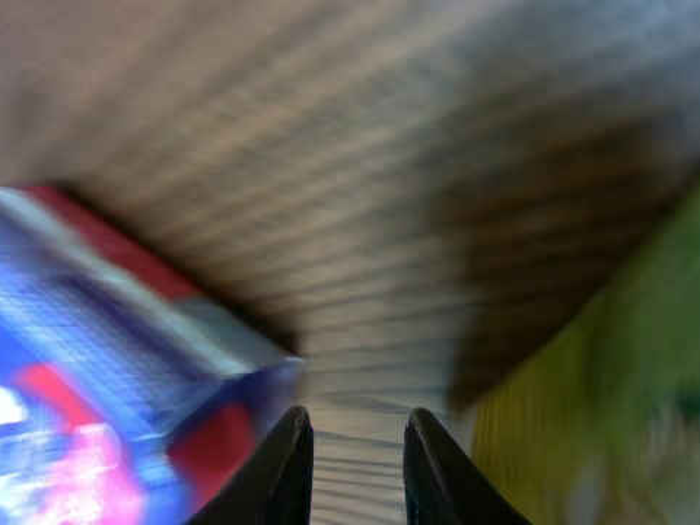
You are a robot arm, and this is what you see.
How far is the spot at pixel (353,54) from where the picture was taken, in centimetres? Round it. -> 12 centimetres
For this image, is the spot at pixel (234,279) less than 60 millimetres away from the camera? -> no
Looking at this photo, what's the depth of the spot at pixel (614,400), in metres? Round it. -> 0.11 metres
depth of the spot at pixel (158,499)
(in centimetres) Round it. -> 11 centimetres
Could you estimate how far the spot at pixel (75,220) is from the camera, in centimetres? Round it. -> 15 centimetres
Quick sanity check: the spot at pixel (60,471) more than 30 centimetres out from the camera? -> no
